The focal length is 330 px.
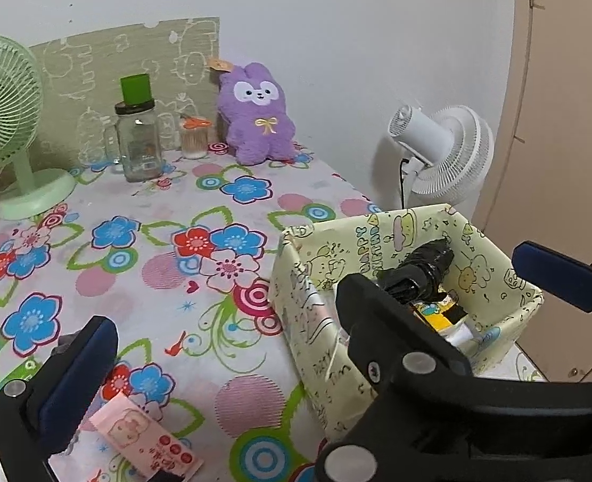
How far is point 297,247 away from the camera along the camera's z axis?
276 millimetres

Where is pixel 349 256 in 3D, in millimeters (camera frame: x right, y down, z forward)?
(51, 14, 307)

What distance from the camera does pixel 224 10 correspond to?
0.542 m

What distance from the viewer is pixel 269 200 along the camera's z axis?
50.6cm

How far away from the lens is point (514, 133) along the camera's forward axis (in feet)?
3.263

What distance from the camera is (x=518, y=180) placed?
1032mm

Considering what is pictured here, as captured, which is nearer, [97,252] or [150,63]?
[97,252]

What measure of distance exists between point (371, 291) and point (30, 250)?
481 millimetres

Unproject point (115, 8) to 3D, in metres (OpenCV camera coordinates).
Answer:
(-0.333, -0.452, 0.442)

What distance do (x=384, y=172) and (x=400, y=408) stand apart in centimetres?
99.2

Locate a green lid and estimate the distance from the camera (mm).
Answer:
(136, 90), 453 mm

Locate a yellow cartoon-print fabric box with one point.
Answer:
(303,280)

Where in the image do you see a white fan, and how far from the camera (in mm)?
(444, 152), 755 mm

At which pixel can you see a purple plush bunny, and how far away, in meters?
(257, 115), 0.585 meters

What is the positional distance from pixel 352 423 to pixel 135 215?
0.418m

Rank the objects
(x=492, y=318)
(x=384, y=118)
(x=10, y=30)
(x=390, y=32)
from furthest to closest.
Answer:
(x=384, y=118) > (x=390, y=32) > (x=10, y=30) > (x=492, y=318)

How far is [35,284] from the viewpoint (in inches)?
12.30

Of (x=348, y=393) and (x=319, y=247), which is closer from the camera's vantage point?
(x=348, y=393)

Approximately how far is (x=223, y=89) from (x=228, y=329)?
1.595 feet

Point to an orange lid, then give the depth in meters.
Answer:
[200,122], 0.573 meters

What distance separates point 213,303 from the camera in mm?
331

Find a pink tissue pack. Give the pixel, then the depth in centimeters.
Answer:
(146, 446), 19.3 centimeters

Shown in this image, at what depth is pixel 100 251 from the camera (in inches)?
14.88
